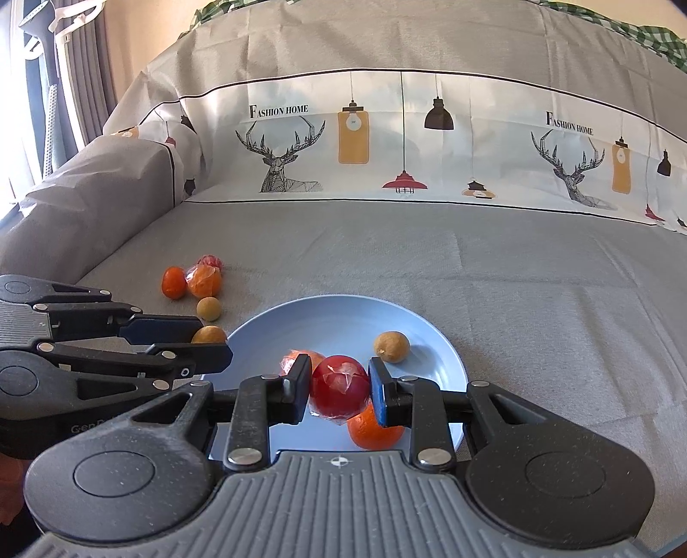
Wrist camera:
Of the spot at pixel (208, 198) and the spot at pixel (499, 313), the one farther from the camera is the spot at pixel (208, 198).
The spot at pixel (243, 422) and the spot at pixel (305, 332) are 21.9 centimetres apart.
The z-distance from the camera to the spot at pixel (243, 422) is 7.0 centimetres.
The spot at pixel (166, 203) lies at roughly 53.0 centimetres from the camera.
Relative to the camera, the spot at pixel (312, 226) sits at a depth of 46.5 centimetres.
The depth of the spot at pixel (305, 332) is 28.9 centimetres.
